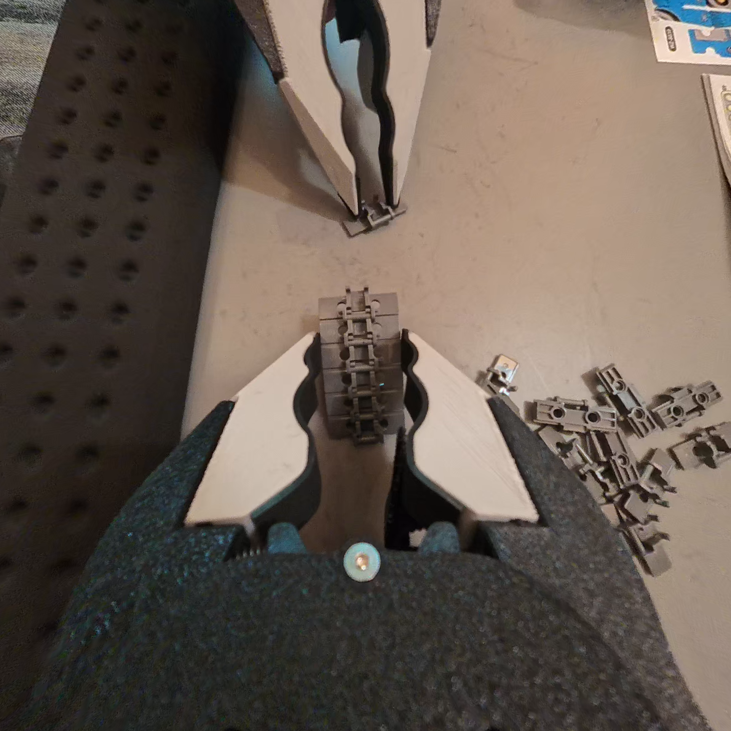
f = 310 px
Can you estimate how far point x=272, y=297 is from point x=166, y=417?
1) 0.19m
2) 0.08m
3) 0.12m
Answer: 2)
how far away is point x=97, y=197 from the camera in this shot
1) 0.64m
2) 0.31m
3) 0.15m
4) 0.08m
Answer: 3)
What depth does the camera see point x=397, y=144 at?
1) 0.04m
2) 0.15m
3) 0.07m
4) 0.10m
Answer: 2)
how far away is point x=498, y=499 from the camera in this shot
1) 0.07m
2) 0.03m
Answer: 1)
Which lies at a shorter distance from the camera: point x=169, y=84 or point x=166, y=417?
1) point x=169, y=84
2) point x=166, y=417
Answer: 2)
